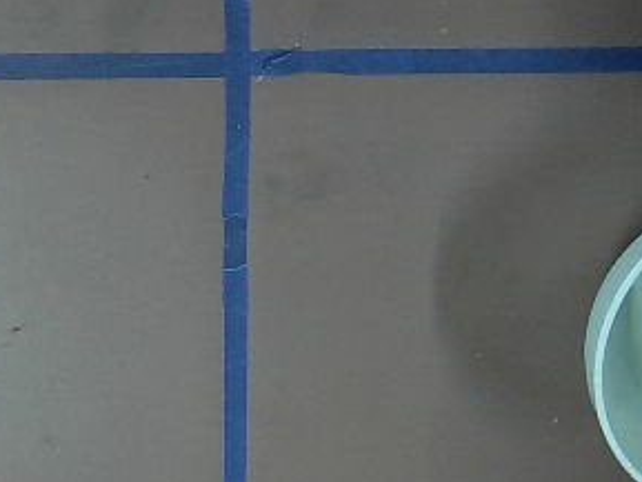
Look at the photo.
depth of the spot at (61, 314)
16.6 inches.

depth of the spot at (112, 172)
16.2 inches.

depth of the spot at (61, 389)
16.9 inches.

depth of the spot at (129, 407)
17.1 inches.

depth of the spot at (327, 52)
16.2 inches.

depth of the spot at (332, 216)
16.8 inches.

